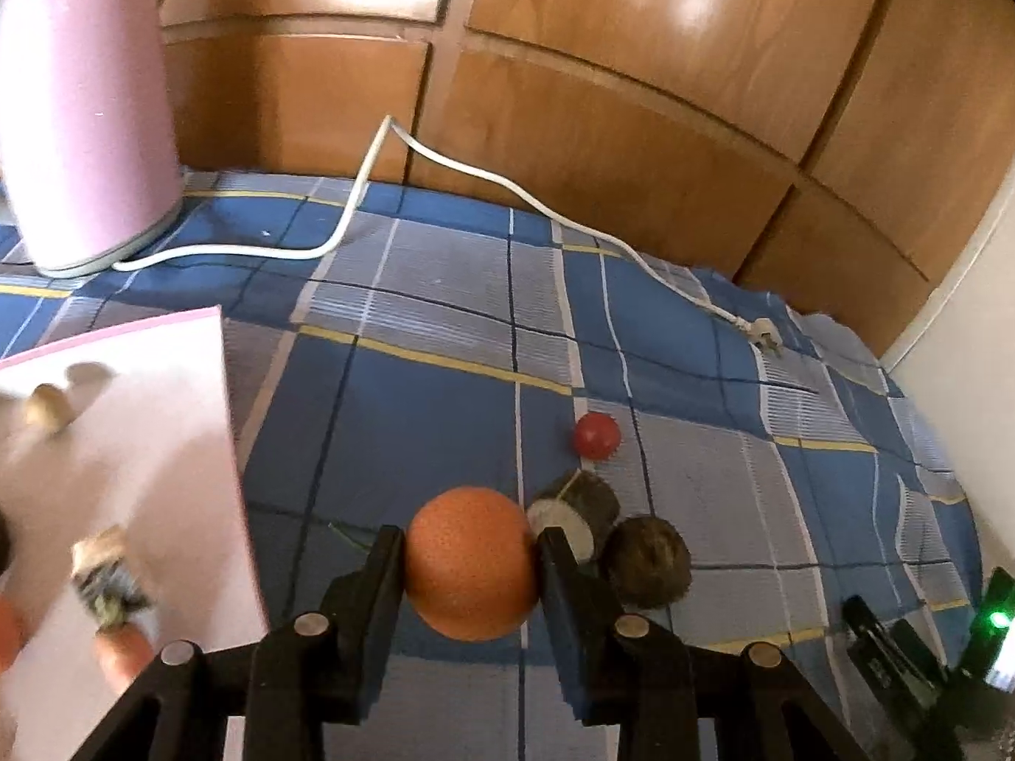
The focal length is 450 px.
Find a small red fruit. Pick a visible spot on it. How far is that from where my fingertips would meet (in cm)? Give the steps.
Where the fingertips would meet: pixel (467, 536), depth: about 13.1 cm
Small red fruit: pixel (597, 432), depth: about 23.0 cm
Ahead = object depth - fingertip depth = 23.0 - 13.1 = 9.9 cm
Right of the fingertips: about 6.8 cm
Down from the fingertips: about -2.7 cm
Straight-line distance = sqrt(ahead^2 + right^2 + down^2) = sqrt(9.9^2 + 6.8^2 + (-2.7)^2) = 12.3 cm
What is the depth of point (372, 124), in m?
0.346
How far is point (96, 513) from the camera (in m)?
0.147
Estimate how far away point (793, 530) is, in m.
0.246
